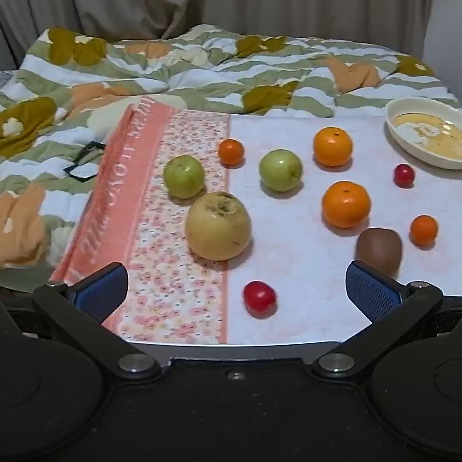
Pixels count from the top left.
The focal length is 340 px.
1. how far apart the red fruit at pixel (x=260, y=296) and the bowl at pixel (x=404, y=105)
approximately 46.1 centimeters
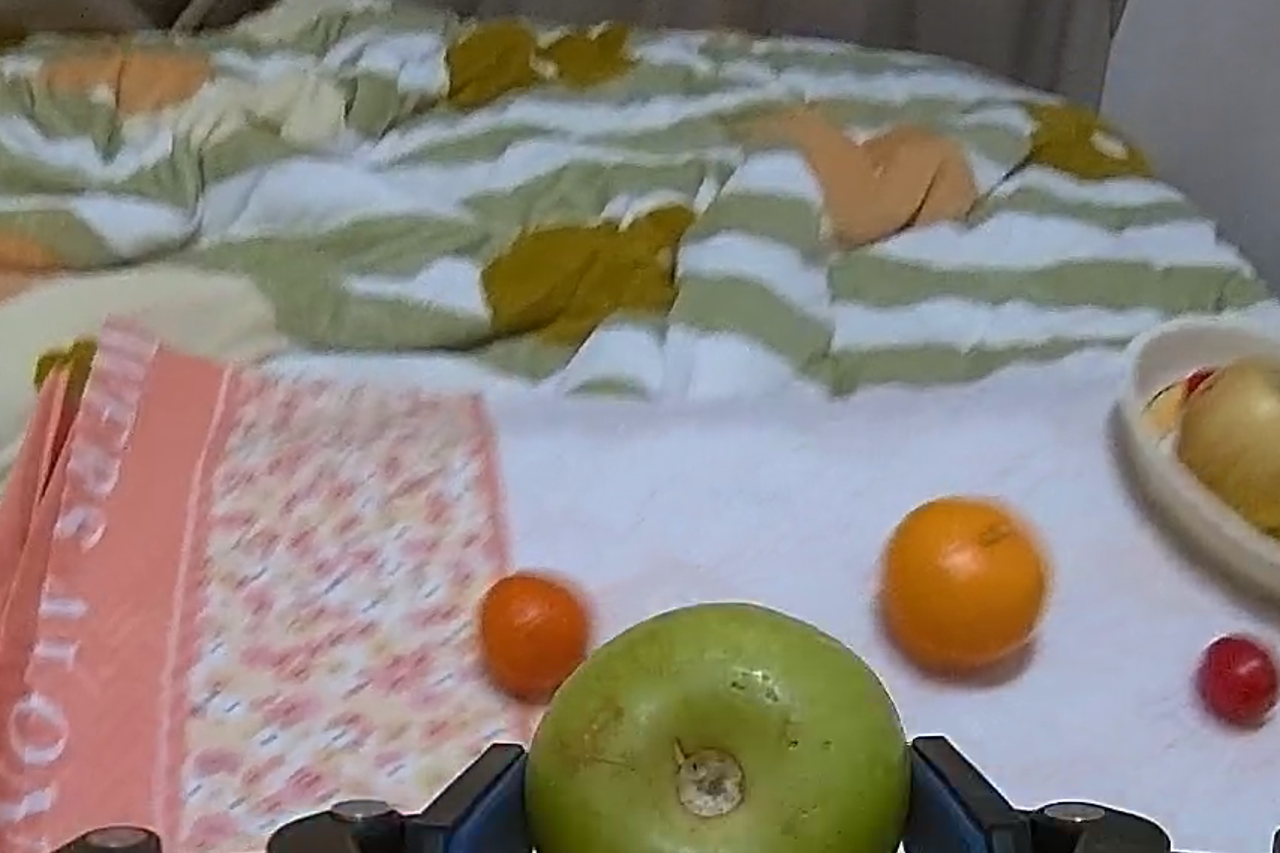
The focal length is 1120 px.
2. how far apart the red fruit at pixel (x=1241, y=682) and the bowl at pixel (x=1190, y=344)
approximately 21.6 centimeters
